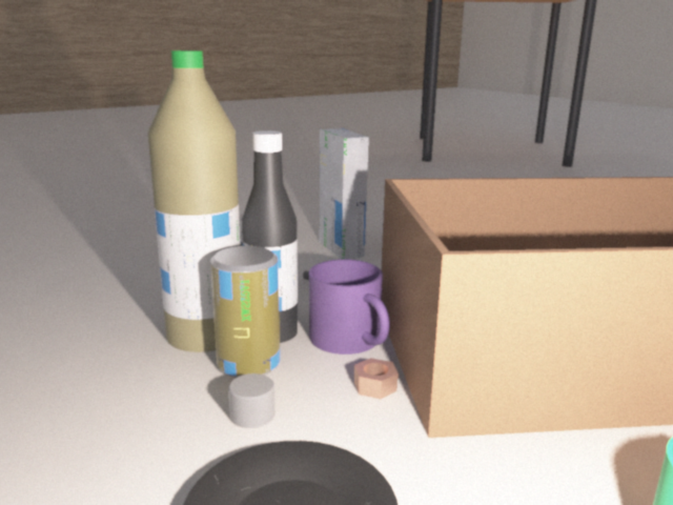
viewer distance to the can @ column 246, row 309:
581 mm
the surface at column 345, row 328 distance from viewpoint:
650 mm
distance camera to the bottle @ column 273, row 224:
634 mm
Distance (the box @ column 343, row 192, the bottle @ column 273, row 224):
281 mm
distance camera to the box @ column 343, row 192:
898 mm
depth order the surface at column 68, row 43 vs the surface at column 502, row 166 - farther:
the surface at column 68, row 43
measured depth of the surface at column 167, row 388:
593 mm
